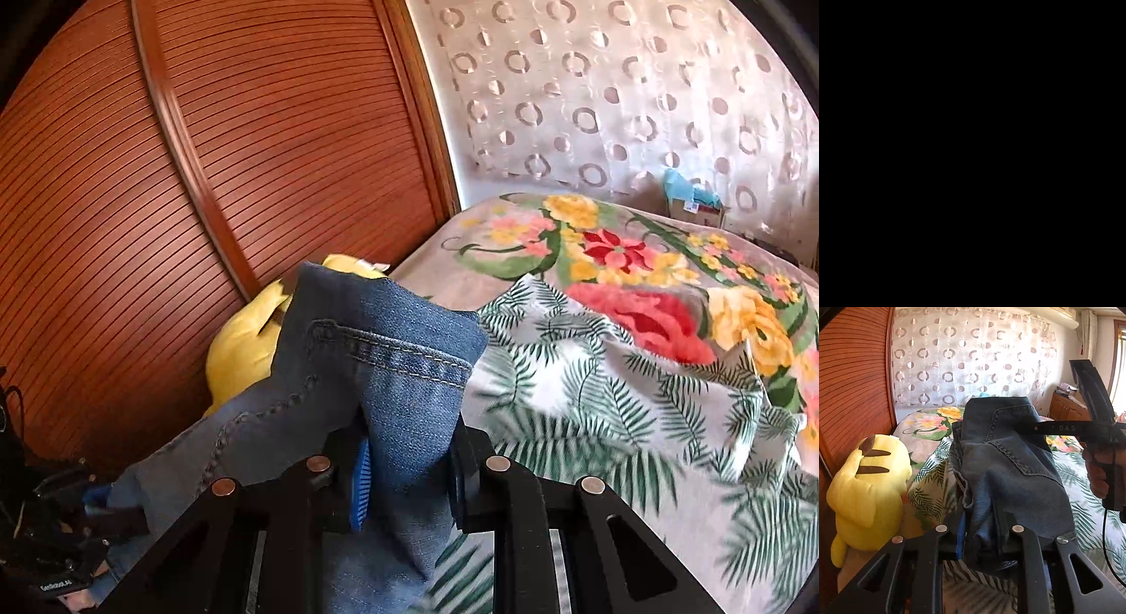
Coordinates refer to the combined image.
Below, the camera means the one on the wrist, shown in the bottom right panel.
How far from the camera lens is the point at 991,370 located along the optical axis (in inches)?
64.38

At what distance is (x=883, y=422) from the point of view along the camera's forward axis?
2.649 ft

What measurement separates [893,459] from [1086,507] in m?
0.506

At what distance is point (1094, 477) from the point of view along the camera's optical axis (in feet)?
0.488

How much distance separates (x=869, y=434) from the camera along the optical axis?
63.5cm

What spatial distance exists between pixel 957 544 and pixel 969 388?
195.9cm

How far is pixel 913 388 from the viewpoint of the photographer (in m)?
1.627

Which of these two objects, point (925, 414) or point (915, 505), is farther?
point (925, 414)

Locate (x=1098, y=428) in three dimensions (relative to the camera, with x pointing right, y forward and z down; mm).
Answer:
(143, 118, -39)

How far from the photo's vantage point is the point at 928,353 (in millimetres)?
1368

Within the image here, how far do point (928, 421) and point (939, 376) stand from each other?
104.5 cm

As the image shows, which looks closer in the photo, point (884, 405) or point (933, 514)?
point (933, 514)

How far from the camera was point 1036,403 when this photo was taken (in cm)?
190.8

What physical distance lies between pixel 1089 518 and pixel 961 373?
190.2 cm

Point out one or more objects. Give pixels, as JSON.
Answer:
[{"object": "pants", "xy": [1007, 472]}, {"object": "reddish-brown slatted wardrobe door", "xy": [842, 401]}, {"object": "bed", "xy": [1090, 495]}]

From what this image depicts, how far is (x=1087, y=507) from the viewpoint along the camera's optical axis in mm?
209

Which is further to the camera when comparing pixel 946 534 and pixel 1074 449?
pixel 1074 449

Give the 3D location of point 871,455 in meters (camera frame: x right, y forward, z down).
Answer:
(-0.299, 0.355, -0.016)
